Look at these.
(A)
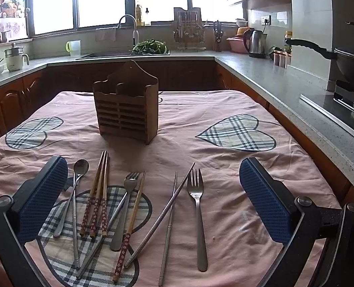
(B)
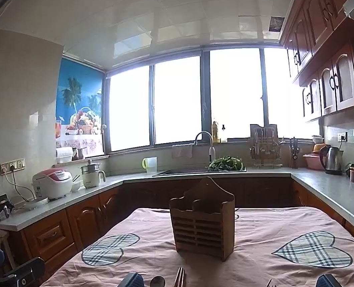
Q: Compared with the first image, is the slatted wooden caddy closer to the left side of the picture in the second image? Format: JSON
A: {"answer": "no"}
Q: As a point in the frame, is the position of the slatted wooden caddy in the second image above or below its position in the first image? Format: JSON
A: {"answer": "below"}
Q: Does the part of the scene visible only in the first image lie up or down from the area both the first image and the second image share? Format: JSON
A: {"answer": "down"}
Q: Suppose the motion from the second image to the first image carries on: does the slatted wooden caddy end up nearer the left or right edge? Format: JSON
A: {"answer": "left"}
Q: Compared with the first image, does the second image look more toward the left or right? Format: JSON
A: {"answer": "left"}
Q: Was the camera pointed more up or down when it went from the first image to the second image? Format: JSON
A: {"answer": "up"}
